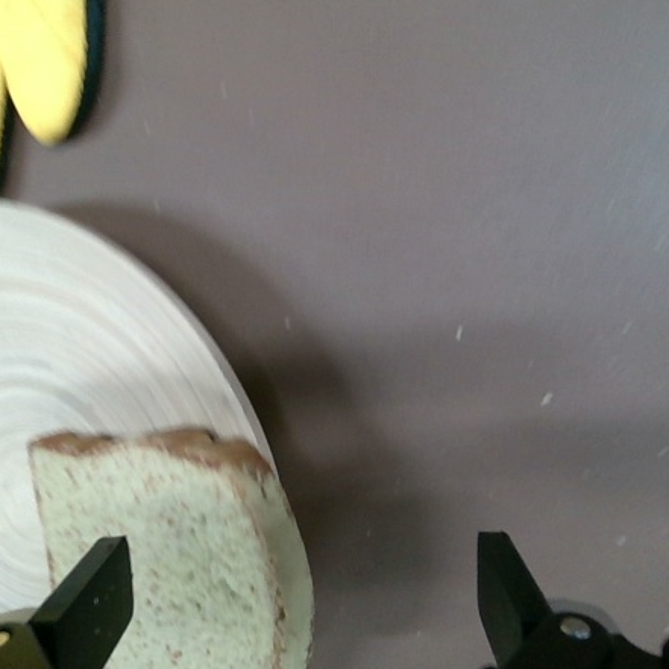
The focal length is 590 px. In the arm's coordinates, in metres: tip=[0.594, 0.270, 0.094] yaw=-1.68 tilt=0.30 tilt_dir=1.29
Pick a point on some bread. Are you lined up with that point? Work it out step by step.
Bread: pixel (223, 586)
Where the gripper would land: (378, 457)
Error right in the picture ~ -0.045 m
Error up in the picture ~ -0.036 m
Picture right, in the arm's axes = (cos(yaw), sin(yaw)) = (cos(-1.68), sin(-1.68)) = (-0.109, -0.994)
Picture up, in the arm's axes = (-sin(yaw), cos(yaw)) = (0.994, -0.109)
Move = error right * picture right + error up * picture up = -0.045 * (-0.109, -0.994) + (-0.036) * (0.994, -0.109) = (-0.031, 0.049) m
New position = tip + move = (0.594, 0.270) + (-0.031, 0.049) = (0.563, 0.319) m
Distance to move = sqrt((-0.031)**2 + 0.049**2) = 0.058 m
Lined up (within 0.02 m)? 0.058 >= 0.02, so no
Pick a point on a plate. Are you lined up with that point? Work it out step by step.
Plate: pixel (8, 328)
Where the gripper would land: (378, 457)
Error right in the picture ~ -0.184 m
Error up in the picture ~ 0.054 m
Picture right, in the arm's axes = (cos(yaw), sin(yaw)) = (cos(-1.68), sin(-1.68)) = (-0.109, -0.994)
Picture up, in the arm's axes = (-sin(yaw), cos(yaw)) = (0.994, -0.109)
Move = error right * picture right + error up * picture up = -0.184 * (-0.109, -0.994) + 0.054 * (0.994, -0.109) = (0.074, 0.177) m
New position = tip + move = (0.594, 0.270) + (0.074, 0.177) = (0.668, 0.447) m
Distance to move = sqrt(0.074**2 + 0.177**2) = 0.192 m
Lined up (within 0.02 m)? 0.192 >= 0.02, so no
